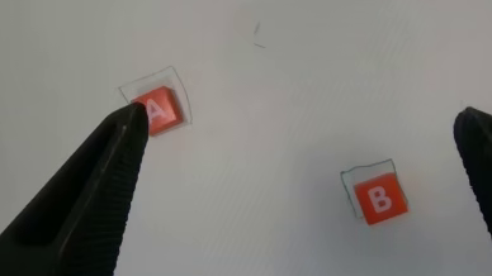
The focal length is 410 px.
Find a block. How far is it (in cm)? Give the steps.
Pixel: (379, 194)
Opposite edges: (360, 205), (401, 191)
Size in pixels = √((401 - 360)² + (205 - 191)²) = 43 px
Physical size ≈ 3.0 cm
Distance = focal length · physical size / size in pixels = 410 · 3.0 / 43 = 28.6 cm
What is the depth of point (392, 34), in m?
0.31
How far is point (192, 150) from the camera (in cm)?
32.4
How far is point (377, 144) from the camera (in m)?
0.31
